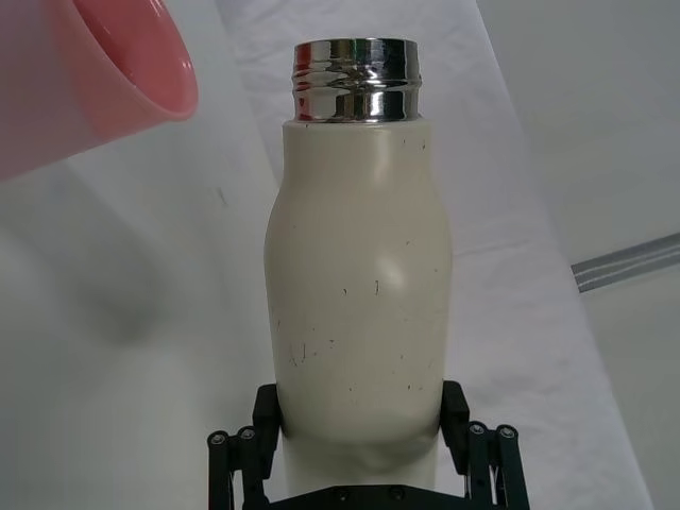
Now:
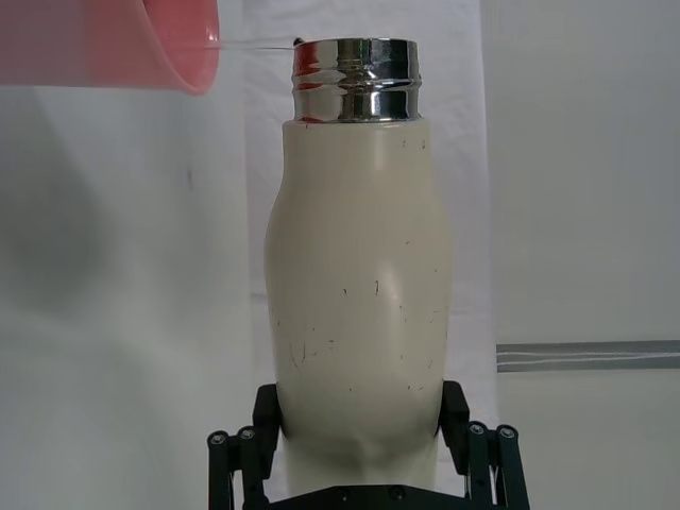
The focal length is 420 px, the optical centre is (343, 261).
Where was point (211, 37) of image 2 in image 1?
[187, 65]
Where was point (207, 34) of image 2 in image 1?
[182, 64]
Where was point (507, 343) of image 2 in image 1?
[582, 261]
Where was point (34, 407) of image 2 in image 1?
[150, 422]
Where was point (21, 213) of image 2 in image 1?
[89, 268]
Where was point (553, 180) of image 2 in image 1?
[586, 77]
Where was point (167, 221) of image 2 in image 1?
[213, 241]
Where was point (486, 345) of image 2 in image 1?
[558, 268]
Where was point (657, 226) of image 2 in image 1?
out of view
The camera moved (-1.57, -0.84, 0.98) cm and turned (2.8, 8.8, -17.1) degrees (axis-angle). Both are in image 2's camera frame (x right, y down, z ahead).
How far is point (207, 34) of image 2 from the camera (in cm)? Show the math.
Same point in image 1: (182, 64)
Lens distortion: small
Corrected for the turn = (182, 64) rotated by (-2.8, -8.8, 17.1) degrees = (176, 28)
Shift in x = 176 - 207 = -31 px
Pixels from centre = 176 - 343 = -167 px
Depth = (focal length * move right - pixels from centre * move ahead) / shift = (420 * (-1.57) - (-167) * 0.98) / (-31) = (-659.4 - (-163.66)) / (-31) = -495.74 / (-31) = 16.0 cm
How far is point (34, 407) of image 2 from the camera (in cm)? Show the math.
Same point in image 1: (150, 422)
Lens distortion: small
Corrected for the turn = (150, 422) rotated by (-2.8, -8.8, 17.1) degrees = (13, 381)
Shift in y = 381 - 407 = -26 px
Pixels from centre = 381 - 261 = 120 px
Depth = (focal length * move down - pixels from centre * move ahead) / shift = (420 * (-0.84) - 120 * 0.98) / (-26) = (-352.8 - 117.6) / (-26) = -470.4 / (-26) = 18.1 cm
